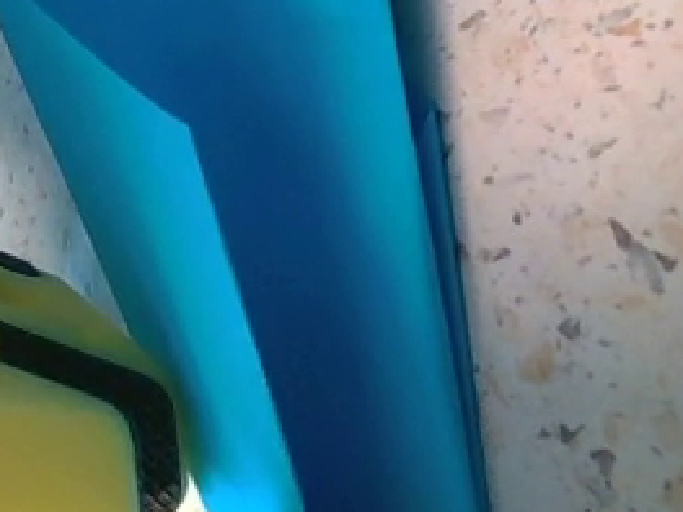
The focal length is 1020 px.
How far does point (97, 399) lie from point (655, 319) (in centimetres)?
5.1

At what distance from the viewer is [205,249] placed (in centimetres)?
9.9

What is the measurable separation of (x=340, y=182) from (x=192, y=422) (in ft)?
0.103

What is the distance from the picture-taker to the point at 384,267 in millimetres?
97

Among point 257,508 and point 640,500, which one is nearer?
point 640,500

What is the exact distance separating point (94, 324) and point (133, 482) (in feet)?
0.094

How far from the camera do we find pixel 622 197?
3.05 inches

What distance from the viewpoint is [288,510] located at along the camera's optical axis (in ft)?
0.311

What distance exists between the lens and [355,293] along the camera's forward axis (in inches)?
3.94

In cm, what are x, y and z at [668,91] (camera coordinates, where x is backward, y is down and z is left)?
(-7.4, -1.2, -2.3)

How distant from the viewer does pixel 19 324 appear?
0.109 m

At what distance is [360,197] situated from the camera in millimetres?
98

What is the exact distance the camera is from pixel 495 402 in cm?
8.9

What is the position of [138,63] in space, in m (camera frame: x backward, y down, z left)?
(-0.127, -0.025, 0.026)

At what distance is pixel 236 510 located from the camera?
0.354 ft

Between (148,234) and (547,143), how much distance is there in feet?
0.147

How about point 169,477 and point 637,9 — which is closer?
point 637,9

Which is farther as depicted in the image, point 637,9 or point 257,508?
point 257,508

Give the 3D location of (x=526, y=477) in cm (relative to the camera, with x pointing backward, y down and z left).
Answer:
(-8.6, 1.9, -1.5)
